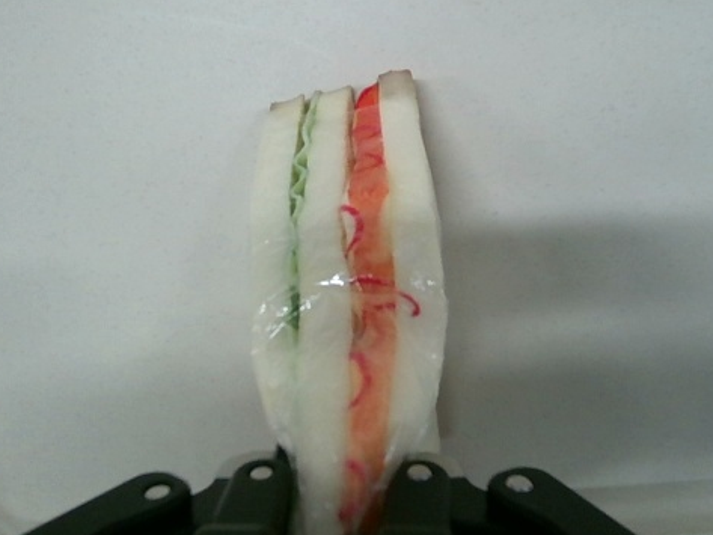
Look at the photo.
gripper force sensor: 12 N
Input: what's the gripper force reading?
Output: 12 N
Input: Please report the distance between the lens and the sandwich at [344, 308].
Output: 13.7 centimeters
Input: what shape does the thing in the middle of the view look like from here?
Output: it looks like a long, narrow upright shape that tapers a bit toward the top.
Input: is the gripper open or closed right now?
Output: it's partly open, with its two fingers apart on either side of the item.
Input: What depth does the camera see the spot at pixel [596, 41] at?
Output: 18.6 centimeters
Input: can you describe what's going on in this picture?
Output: a sandwich in clear wrap sits between two black gripper fingers at the bottom of the view. you can see white bread with green and orange-red fillings and some thin pink strands. the background is a plain pale surface with a soft shadow on the right.
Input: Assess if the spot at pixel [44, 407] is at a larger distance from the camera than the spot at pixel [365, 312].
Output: yes
